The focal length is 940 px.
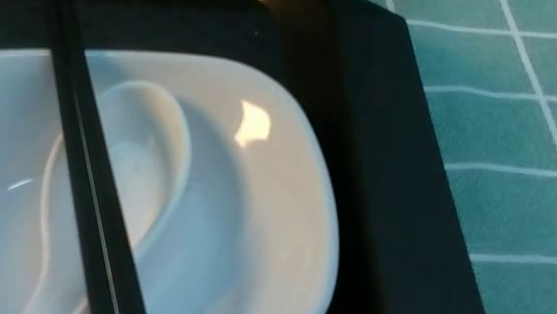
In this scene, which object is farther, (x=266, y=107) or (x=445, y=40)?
(x=445, y=40)

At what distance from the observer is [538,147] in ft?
1.161

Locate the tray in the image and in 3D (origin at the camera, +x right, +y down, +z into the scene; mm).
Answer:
(365, 190), at (24, 9, 268)

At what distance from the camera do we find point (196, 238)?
9.92 inches

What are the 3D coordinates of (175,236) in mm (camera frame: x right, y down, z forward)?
(-27, 21, 249)

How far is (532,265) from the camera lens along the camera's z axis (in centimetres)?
30.9

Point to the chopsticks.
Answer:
(94, 190)

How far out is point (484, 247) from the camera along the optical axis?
12.23 inches

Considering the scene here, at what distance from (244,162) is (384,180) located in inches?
1.60

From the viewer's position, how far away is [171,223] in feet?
0.816

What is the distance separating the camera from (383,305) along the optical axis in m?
0.239

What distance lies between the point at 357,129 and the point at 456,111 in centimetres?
8.6

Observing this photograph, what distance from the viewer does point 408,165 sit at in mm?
280

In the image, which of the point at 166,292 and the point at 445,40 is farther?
the point at 445,40

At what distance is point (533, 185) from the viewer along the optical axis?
0.337 m

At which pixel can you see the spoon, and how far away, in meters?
[147, 149], 0.268 meters

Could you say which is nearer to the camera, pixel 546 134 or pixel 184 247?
pixel 184 247

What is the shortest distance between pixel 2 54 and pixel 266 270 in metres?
0.107

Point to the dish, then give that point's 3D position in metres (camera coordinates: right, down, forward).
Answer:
[281,221], at (0.001, 0.017, 0.247)

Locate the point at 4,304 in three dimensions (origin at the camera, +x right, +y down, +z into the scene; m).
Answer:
(-0.073, 0.039, 0.246)

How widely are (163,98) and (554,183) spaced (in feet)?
0.484
